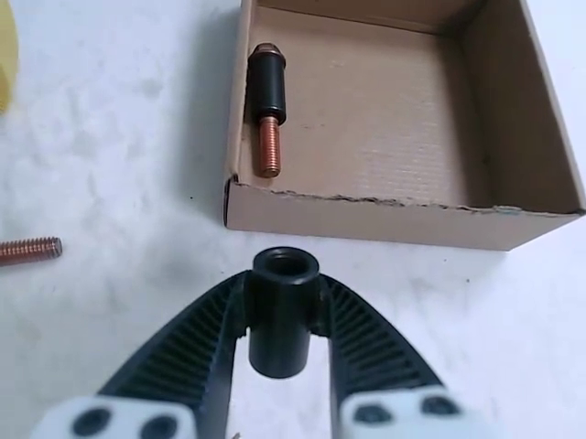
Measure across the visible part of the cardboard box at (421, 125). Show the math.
Physical span ~ 15.2 cm
Endpoints: (229, 125), (564, 125)
Span in the image = 564 - 229 = 335 px
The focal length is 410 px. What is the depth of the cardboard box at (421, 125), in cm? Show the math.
Distance from the camera = focal length * physical span / span in the image = 410 * 15.2 / 335 = 18.6 cm
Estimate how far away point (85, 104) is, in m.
0.209
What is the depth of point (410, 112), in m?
0.241
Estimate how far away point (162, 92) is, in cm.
22.0
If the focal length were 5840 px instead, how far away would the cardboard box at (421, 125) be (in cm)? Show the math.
Distance from the camera = focal length * physical span / span in the image = 5840 * 15.2 / 335 = 265.0 cm
